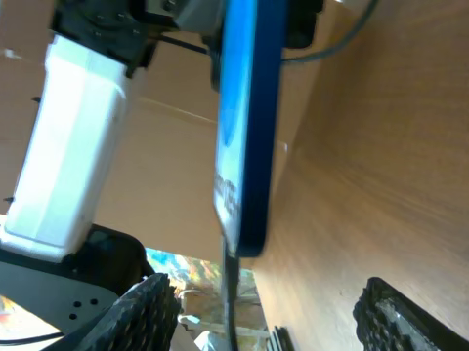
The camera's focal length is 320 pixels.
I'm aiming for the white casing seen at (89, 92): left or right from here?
left
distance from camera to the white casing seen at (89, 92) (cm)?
23.3
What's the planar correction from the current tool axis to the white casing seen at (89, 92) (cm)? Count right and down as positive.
[-13.5, -3.0]
